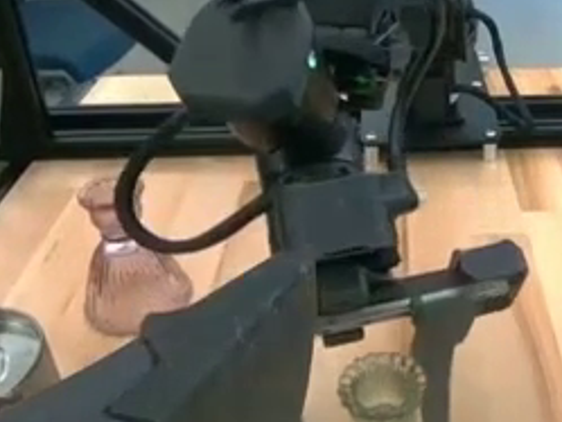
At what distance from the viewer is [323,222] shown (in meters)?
0.319

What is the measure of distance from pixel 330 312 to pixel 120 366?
10.42 inches

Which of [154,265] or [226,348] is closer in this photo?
[226,348]

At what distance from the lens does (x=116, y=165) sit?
0.696 metres

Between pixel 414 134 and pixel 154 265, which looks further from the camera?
pixel 414 134

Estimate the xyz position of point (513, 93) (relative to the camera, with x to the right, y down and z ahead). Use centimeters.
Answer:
(22.6, -11.4, 68.5)

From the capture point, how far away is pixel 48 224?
627 mm

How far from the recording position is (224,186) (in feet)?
2.124

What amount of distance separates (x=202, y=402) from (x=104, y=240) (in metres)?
0.445

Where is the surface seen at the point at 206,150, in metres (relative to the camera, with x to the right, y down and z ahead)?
(-0.064, -0.057, 0.695)

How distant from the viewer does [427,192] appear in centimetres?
60.7

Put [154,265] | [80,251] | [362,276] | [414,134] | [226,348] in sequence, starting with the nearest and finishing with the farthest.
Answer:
[226,348] → [362,276] → [154,265] → [80,251] → [414,134]

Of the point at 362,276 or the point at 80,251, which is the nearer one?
the point at 362,276

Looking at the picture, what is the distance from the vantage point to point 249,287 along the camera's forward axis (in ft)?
0.304

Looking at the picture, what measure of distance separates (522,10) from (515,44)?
0.438 m

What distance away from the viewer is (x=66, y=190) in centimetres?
67.0

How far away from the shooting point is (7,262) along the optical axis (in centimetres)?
59.3

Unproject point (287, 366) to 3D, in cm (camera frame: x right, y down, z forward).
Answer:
(0.1, 1.9, 9.3)

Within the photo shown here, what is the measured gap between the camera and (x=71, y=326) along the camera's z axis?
52.6 cm

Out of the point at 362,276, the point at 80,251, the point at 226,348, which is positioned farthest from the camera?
the point at 80,251

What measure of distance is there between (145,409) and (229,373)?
0.011m

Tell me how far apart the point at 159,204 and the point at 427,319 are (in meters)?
0.344

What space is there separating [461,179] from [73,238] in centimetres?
31.2
